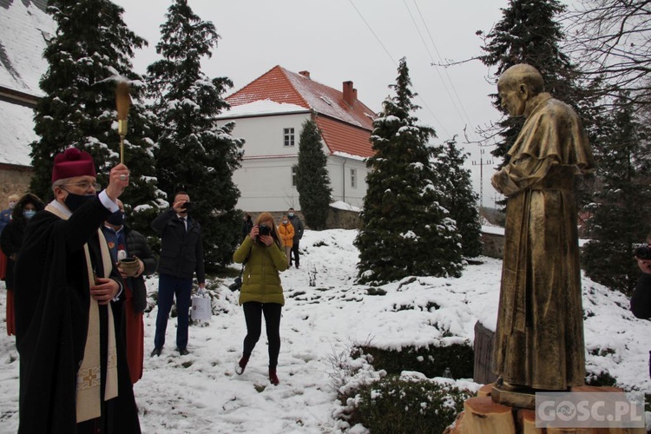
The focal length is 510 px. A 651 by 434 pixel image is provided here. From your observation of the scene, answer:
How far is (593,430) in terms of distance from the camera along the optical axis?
273 centimetres

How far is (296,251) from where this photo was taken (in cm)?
1723

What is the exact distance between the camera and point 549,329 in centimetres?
280

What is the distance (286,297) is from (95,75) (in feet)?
24.1

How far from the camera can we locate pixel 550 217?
2869 millimetres

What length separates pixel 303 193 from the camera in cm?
2864

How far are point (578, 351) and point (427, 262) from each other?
10851 mm

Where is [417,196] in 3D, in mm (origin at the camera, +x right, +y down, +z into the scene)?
(2500, -552, 13711)

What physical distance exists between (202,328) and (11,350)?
9.48 feet

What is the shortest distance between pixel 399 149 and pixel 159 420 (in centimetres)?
1049

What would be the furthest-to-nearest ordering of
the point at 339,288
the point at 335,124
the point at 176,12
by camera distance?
the point at 335,124 > the point at 176,12 > the point at 339,288

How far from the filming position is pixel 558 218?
113 inches

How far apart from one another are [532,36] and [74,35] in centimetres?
1253

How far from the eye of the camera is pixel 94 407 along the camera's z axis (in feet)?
10.7

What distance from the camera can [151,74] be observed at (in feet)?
51.6

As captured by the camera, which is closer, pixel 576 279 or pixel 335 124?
pixel 576 279

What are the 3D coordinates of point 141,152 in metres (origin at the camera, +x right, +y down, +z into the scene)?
(-4.65, -1.64, 12.84)

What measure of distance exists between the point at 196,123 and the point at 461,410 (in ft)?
42.4

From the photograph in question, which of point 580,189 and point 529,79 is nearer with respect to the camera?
point 529,79

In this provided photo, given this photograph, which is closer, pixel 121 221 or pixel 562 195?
pixel 562 195

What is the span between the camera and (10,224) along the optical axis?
670 centimetres

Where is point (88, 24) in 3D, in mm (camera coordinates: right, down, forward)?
(-5858, -4762, 12555)

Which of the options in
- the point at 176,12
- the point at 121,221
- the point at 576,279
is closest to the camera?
the point at 576,279
